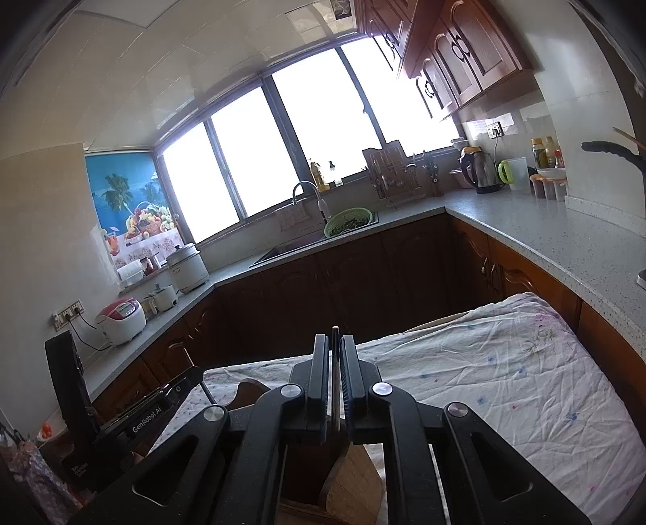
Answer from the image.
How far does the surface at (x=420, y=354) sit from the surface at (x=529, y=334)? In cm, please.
19.1 centimeters
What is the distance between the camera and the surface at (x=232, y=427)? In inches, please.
2.5 inches
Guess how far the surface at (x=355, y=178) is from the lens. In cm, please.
165.1 centimeters
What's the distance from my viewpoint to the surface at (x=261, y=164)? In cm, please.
191.1 centimeters
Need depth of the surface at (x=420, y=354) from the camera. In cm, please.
37.7 centimeters
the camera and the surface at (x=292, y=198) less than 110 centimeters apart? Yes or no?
No
